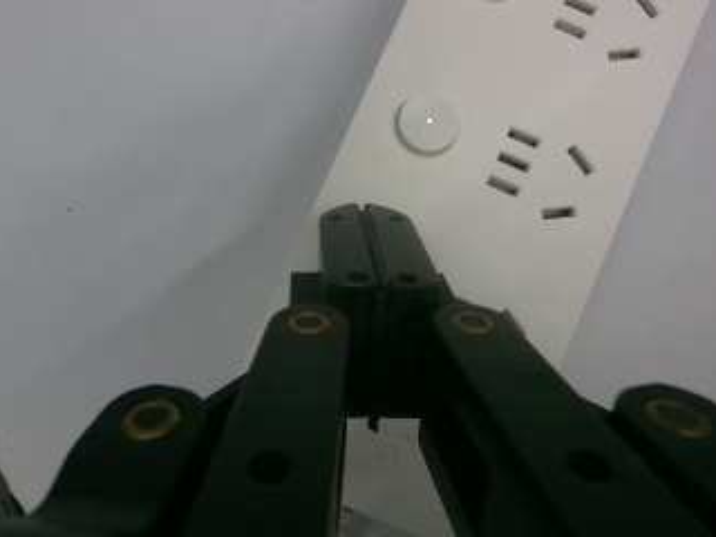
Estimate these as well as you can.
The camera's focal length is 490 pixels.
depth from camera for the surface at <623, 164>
Approximately 119 mm
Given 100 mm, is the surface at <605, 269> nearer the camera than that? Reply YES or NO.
NO
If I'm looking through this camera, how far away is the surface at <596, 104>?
Approximately 119 mm
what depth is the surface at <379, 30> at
Approximately 150 mm
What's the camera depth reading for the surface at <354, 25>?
Approximately 150 mm
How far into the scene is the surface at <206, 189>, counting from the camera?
Approximately 144 mm
